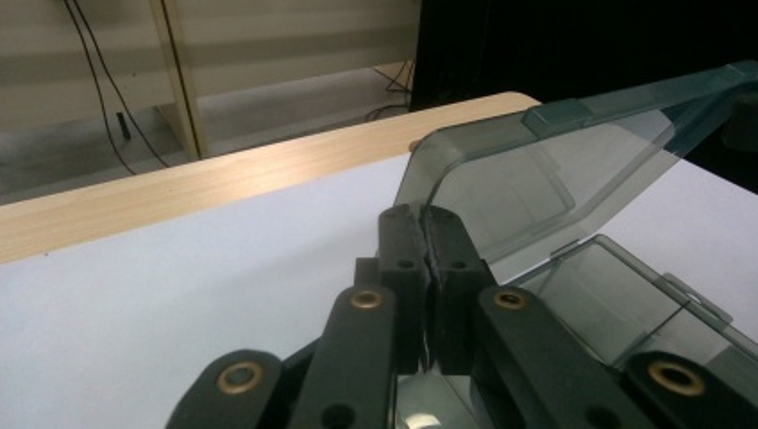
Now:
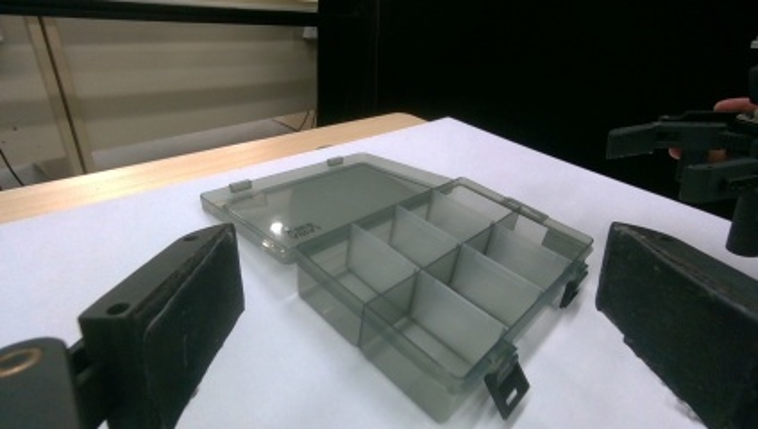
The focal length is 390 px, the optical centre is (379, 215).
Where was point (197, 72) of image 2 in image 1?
[297, 17]
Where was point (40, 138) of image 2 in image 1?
[154, 84]
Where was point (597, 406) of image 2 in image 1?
out of view
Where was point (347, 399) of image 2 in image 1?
out of view
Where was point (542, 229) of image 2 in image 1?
[720, 342]
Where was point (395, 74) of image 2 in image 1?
[511, 25]
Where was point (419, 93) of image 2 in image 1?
[536, 51]
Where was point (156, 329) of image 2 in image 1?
on the gripper
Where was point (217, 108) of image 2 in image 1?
[314, 56]
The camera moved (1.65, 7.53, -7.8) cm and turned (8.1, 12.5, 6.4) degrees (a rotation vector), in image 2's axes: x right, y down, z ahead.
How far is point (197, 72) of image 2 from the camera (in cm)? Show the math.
In image 1: (297, 17)
Lens distortion: small
Corrected for the turn = (297, 17) rotated by (-8.1, -12.5, -6.4) degrees = (191, 85)
Shift in y = 85 - 72 = 13 px
Pixels from centre = 85 - 215 = -130 px
Depth = (focal length * move down - pixels from centre * move ahead) / shift = (390 * 7.53 - (-130) * (-7.8)) / 13 = (2936.7 - 1014) / 13 = 1922.7 / 13 = 147.9 cm
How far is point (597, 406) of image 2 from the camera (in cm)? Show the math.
In image 1: out of view, so can't triangulate
Estimated depth ≈ 22.5 cm
